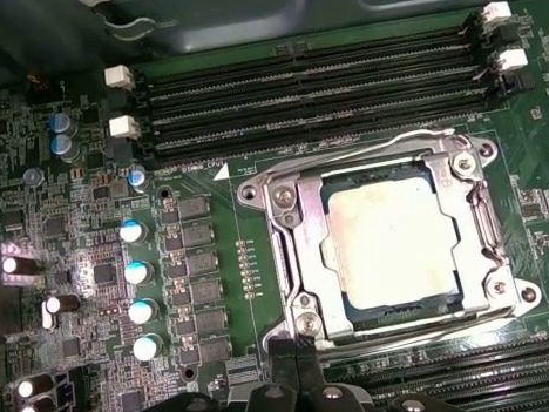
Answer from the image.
Question: What's the distance from my viewpoint to the point at 249,155?
Answer: 18.2 cm.

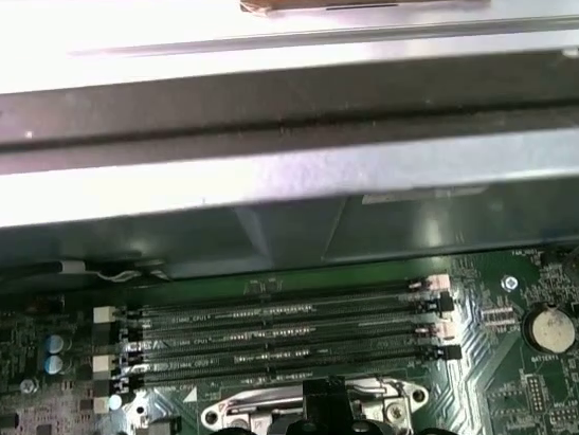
Question: What's the distance from my viewpoint to the point at 100,342?
Answer: 17.8 cm.

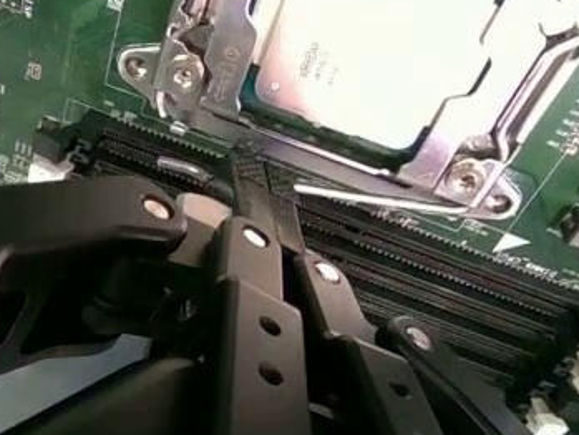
Question: What's the distance from my viewpoint to the point at 148,100?
Answer: 16.2 cm.

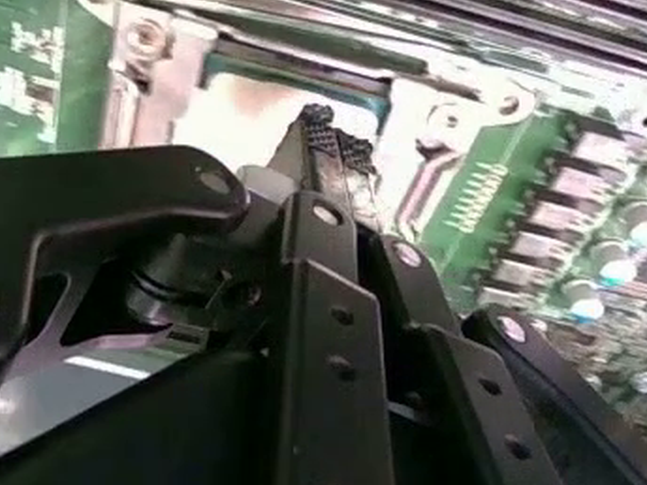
Question: What's the distance from my viewpoint to the point at 72,299?
Answer: 9.6 cm.

